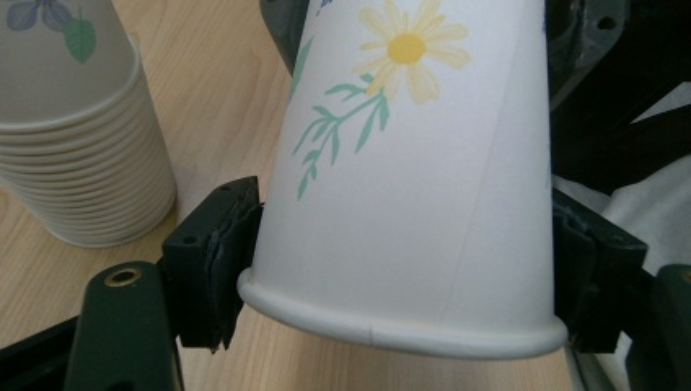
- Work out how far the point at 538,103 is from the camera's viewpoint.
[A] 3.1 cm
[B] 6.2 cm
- B
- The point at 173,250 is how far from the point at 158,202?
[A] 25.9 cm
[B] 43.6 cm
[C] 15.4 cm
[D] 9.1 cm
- C
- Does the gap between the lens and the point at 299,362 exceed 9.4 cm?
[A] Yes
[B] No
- A
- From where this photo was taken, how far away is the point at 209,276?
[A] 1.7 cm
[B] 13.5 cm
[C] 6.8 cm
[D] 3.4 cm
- C
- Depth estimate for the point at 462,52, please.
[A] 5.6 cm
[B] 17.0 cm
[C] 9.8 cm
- A
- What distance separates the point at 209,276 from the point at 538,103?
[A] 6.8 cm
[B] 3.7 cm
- A
